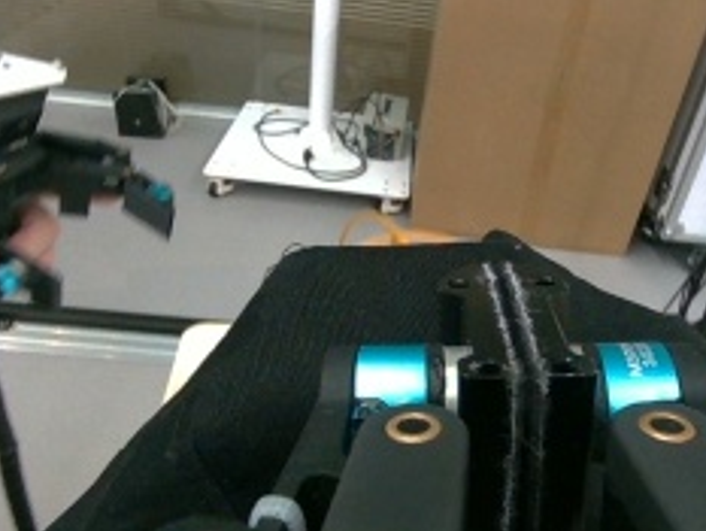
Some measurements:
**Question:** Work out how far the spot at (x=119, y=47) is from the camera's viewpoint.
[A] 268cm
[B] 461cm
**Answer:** A

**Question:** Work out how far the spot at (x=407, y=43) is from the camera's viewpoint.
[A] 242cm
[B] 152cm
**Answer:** A

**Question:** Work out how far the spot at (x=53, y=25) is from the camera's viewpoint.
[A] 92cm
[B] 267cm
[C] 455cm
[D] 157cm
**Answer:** B

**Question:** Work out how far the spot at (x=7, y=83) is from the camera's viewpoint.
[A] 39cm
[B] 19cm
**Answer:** A

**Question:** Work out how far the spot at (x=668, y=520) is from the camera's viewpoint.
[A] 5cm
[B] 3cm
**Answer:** A

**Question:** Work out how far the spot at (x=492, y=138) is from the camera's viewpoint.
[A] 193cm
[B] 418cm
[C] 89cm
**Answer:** A

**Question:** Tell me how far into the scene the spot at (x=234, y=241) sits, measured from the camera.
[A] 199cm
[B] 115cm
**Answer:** A

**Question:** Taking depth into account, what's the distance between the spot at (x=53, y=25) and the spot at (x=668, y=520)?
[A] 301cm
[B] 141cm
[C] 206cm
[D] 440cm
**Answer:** A

